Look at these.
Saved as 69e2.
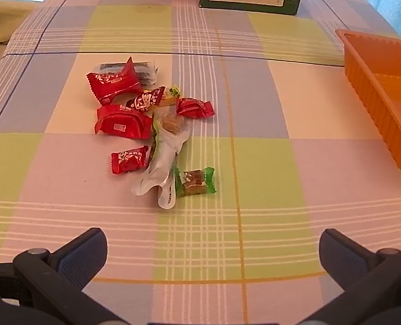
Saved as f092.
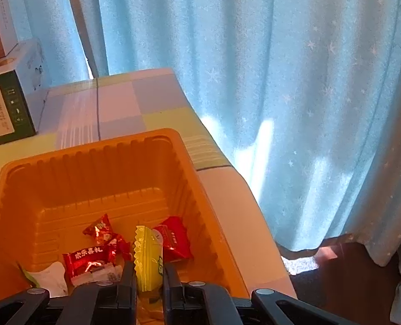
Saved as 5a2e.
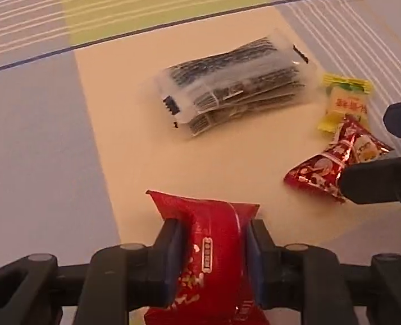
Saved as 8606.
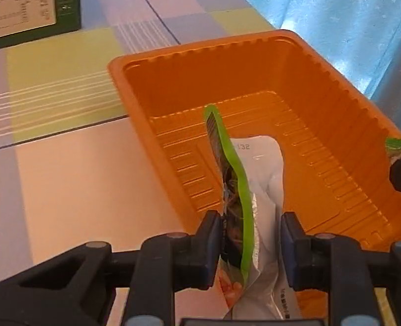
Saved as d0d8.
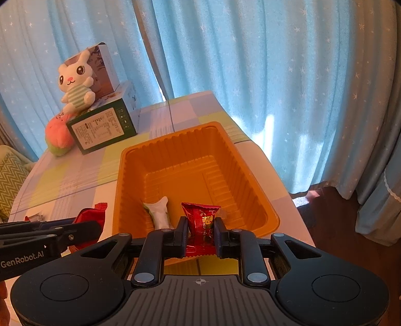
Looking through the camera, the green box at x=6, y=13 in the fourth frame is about 15.3 in away.
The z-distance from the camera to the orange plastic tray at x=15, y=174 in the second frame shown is 12.5 in.
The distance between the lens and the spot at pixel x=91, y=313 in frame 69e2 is 2.6 in.
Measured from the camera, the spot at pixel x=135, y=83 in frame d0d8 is 28.0 in away.
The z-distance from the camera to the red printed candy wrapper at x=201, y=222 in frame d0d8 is 5.4 in.
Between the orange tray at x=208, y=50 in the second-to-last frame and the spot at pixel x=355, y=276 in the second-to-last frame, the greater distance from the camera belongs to the orange tray at x=208, y=50 in the second-to-last frame.
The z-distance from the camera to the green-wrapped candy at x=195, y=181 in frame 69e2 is 13.1 in.
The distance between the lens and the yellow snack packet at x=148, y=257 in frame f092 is 4.7 in.
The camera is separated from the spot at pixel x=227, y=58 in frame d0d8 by 27.0 in.
